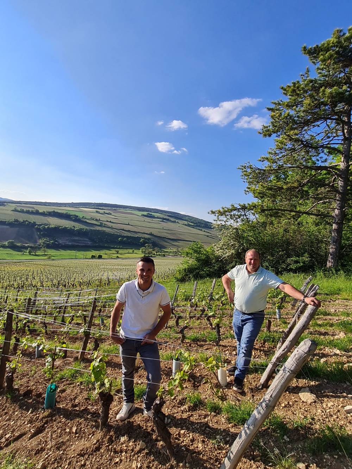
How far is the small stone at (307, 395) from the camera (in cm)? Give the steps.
Opposite edges: (301, 389), (314, 402)
Actual size: about 26.5 cm
Apparent size = sqrt((314 - 301)^2 + (402 - 389)^2) = 18 px
Focal length: about 220 px
Depth = focal length * actual size / apparent size = 220 * 26.5 / 18 = 323.9 cm
